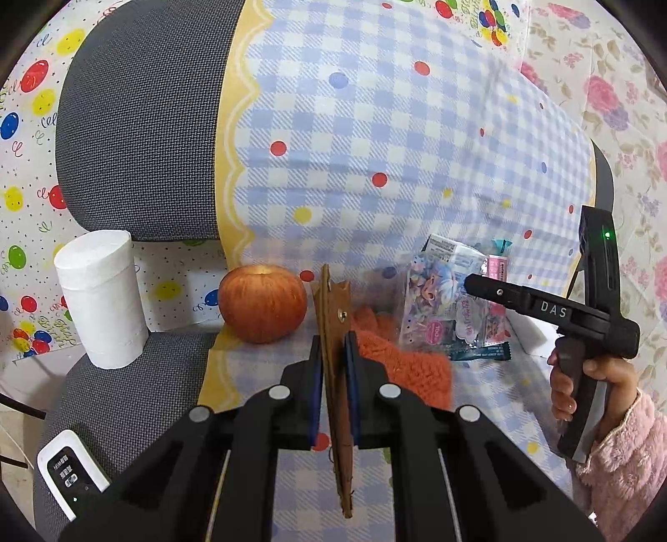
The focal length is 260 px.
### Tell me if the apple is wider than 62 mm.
yes

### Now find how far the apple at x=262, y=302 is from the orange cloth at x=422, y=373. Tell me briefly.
Around 137 mm.

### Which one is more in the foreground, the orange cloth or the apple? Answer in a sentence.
That's the orange cloth.

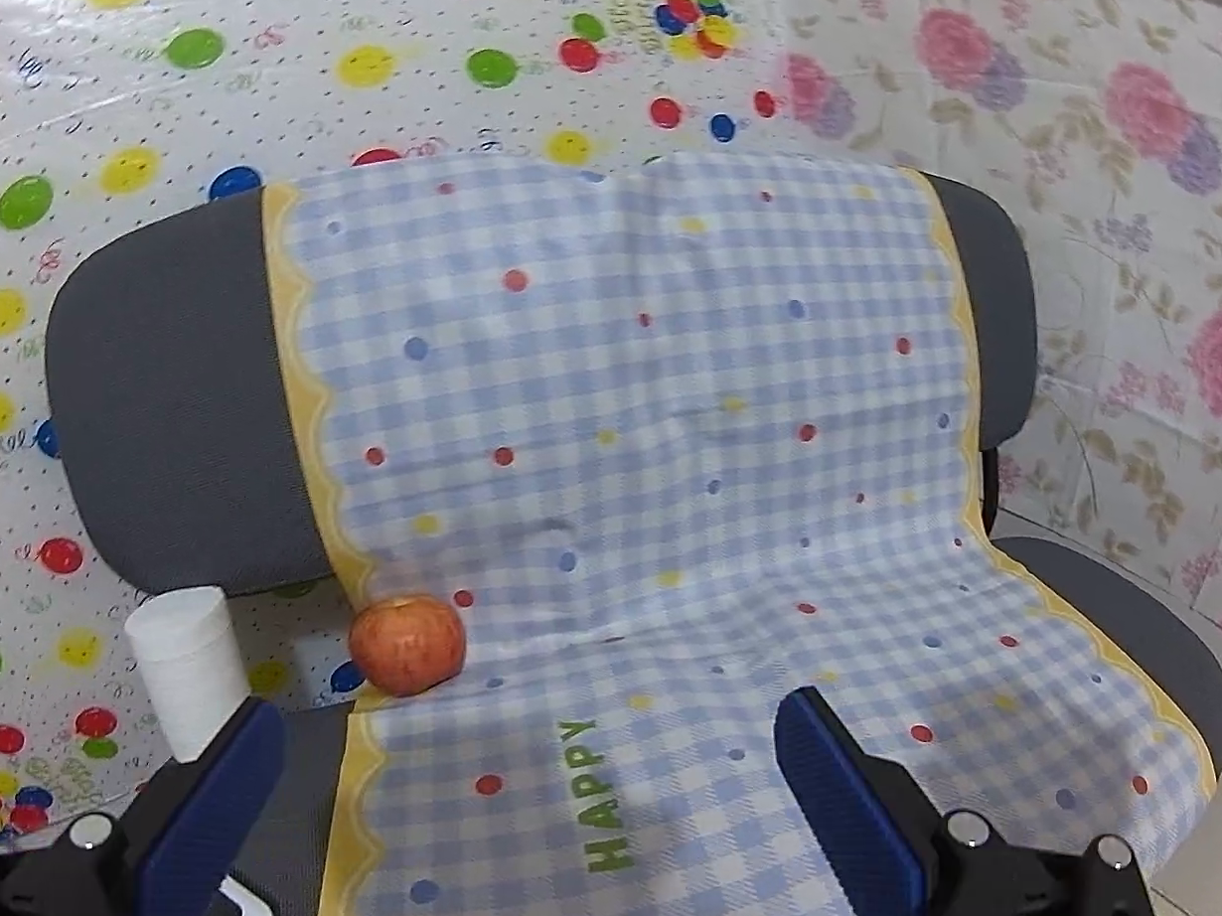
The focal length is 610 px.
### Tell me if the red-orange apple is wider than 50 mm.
yes

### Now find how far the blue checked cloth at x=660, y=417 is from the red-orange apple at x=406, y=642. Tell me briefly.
Around 235 mm.

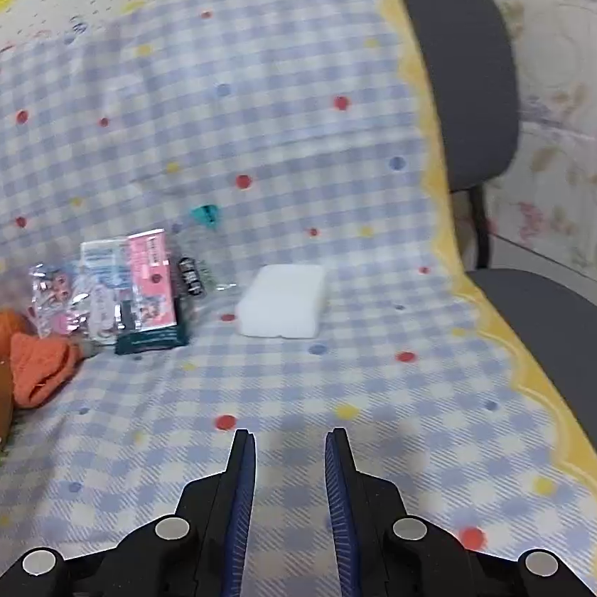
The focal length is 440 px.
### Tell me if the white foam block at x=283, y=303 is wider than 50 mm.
yes

